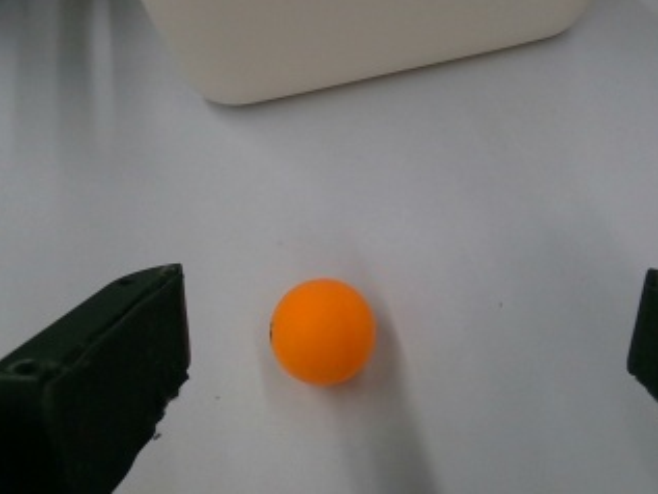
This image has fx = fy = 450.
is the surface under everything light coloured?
Yes, whitish-grey
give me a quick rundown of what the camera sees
An orange ball sits on a pale, smooth surface between two dark gripper fingers. Part of a cream-coloured object with rounded corners shows at the top edge. The ball casts a soft shadow toward the bottom of the frame.
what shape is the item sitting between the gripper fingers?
Round, like a ball
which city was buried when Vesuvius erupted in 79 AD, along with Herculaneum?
Pompeii was buried in that eruption.
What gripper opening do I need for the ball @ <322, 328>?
3.9 centimeters
